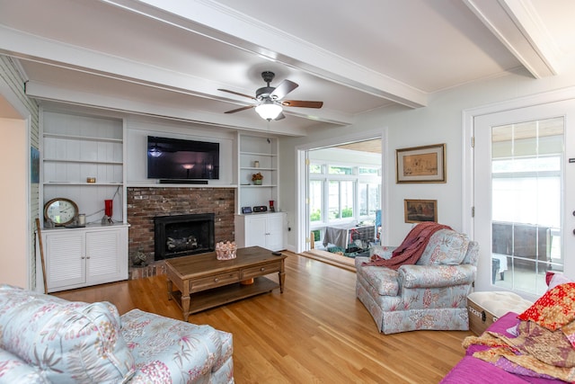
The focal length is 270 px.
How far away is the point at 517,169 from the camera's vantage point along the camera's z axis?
279 cm

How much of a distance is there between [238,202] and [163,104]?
2.23 metres

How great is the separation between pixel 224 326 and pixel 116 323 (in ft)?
5.75

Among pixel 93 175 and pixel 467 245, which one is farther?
pixel 93 175

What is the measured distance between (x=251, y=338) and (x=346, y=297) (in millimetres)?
1387

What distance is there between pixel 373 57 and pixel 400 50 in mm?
230

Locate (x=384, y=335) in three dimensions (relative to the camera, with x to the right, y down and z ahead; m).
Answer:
(0.88, 1.30, 2.46)

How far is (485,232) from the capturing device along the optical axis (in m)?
3.00

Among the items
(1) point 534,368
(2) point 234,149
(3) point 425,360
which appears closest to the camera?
(1) point 534,368

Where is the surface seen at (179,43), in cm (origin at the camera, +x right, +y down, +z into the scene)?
(-88, -120, 221)

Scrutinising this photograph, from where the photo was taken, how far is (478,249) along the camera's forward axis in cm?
270

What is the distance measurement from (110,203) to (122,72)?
7.91 feet

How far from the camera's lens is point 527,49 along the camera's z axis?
205cm

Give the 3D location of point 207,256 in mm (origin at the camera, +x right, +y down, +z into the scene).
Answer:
(-997, 802, 3379)

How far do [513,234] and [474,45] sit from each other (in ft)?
6.31

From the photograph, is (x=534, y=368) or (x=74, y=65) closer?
(x=534, y=368)

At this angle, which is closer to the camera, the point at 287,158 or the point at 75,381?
the point at 75,381

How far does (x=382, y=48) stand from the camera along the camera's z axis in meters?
2.33

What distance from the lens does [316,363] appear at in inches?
82.5

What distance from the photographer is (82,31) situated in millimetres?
2057

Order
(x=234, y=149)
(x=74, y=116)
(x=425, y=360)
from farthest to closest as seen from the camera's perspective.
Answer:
1. (x=234, y=149)
2. (x=74, y=116)
3. (x=425, y=360)

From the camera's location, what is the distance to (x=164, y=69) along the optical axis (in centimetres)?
270

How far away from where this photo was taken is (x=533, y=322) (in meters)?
1.47
